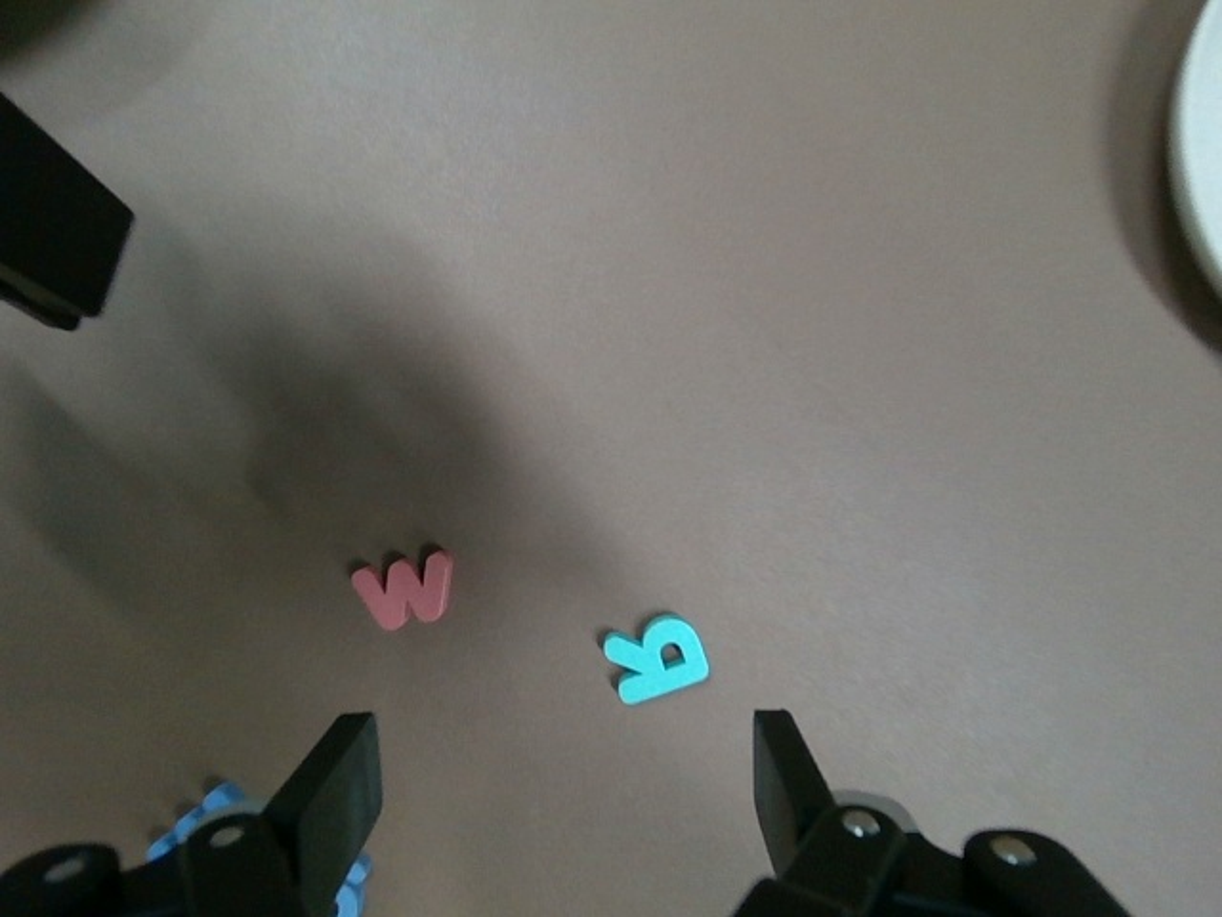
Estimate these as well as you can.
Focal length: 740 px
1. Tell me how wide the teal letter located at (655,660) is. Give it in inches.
1.2 in.
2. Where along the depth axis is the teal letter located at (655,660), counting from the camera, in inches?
10.6 in.
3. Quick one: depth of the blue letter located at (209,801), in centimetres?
26.8 cm.
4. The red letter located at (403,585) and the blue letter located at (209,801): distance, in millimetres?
106 mm.
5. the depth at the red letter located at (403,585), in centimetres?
27.1 cm.
